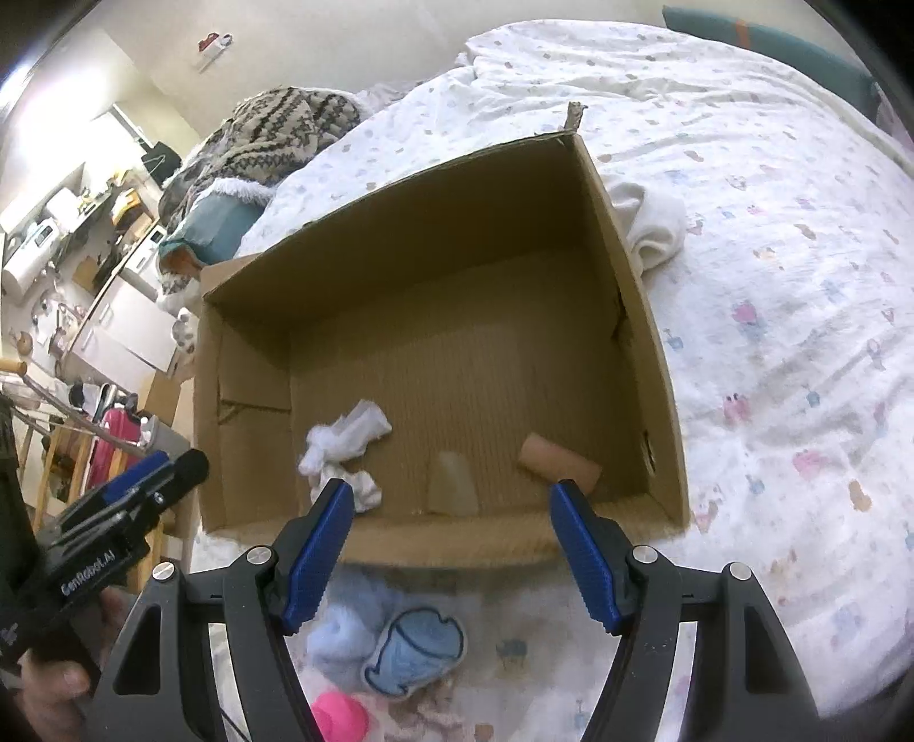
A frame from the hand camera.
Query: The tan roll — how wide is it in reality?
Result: ~2.3 cm
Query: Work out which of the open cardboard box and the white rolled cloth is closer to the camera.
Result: the open cardboard box
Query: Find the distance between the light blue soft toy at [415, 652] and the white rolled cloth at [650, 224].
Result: ~30.6 cm
